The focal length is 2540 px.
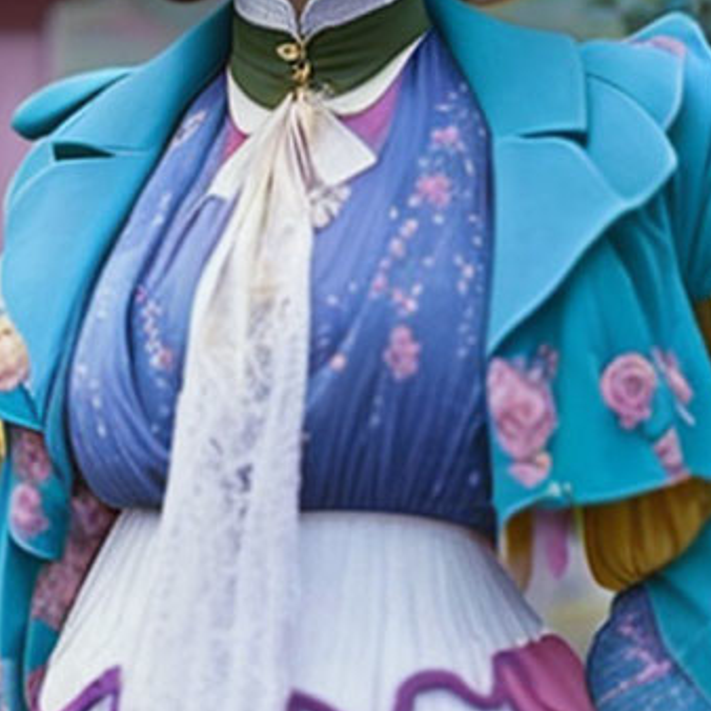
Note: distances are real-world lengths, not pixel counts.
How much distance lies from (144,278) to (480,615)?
1.27 ft

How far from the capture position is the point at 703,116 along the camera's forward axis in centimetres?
206

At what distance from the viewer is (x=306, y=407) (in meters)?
1.95

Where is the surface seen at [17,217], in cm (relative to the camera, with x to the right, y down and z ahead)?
(-30, -12, 223)

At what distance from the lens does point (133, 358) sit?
2.05 meters

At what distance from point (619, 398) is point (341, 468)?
22cm

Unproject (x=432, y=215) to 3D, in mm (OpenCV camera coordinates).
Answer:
(60, -110, 1998)

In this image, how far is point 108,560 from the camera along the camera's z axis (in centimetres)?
211

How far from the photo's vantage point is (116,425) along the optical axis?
6.69ft

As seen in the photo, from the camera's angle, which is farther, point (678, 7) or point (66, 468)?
point (678, 7)

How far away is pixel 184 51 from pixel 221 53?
0.11ft

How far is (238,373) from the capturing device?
1.95 meters

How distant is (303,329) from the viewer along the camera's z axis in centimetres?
195

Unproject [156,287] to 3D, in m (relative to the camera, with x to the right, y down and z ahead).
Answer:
(-0.16, -0.06, 2.06)

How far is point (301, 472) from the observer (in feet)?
6.46

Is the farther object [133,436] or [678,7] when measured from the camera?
[678,7]

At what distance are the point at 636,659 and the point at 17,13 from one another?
2.68 m

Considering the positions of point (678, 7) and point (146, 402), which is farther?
point (678, 7)

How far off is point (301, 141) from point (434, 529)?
33 centimetres

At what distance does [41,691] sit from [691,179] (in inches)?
27.2

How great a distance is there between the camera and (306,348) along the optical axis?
1948mm
